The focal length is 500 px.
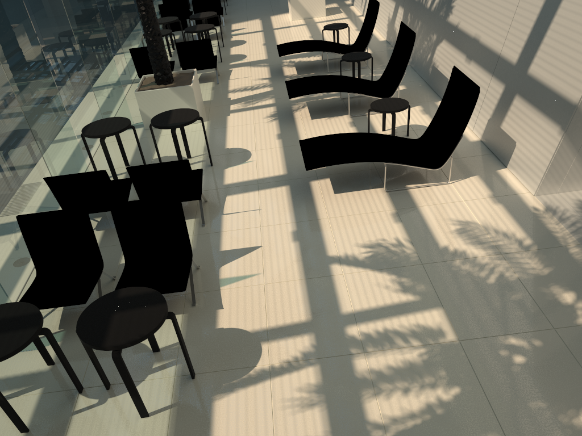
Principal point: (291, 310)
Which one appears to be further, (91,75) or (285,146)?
(91,75)

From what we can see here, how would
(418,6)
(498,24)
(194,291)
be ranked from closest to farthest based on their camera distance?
(194,291) → (498,24) → (418,6)

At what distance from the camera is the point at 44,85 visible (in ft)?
19.0

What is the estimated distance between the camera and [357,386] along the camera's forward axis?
3.98 meters

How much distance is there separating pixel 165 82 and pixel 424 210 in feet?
18.0

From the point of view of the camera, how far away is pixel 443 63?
855cm

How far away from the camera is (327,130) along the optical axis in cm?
801

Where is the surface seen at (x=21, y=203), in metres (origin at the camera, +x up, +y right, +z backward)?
(1.22, -3.09, -5.68)

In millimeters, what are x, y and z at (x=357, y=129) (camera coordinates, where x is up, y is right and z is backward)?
(2888, 1059, -7924)

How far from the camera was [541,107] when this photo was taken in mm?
5805

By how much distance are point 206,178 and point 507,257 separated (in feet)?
13.9

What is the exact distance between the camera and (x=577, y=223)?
5.38 meters

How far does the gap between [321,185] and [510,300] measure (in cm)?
303

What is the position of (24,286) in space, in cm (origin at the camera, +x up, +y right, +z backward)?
(26, -296, -550)

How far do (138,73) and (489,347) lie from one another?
9387 millimetres

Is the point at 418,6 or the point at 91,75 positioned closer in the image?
the point at 91,75

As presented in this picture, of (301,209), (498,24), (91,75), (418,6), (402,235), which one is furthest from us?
(418,6)

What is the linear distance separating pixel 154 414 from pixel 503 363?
9.34 feet

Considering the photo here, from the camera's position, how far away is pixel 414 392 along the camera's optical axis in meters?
3.89

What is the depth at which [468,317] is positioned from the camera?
446cm

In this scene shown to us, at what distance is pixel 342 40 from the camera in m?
12.2

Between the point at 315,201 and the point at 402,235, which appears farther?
the point at 315,201

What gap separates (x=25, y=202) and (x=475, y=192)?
5.37 metres
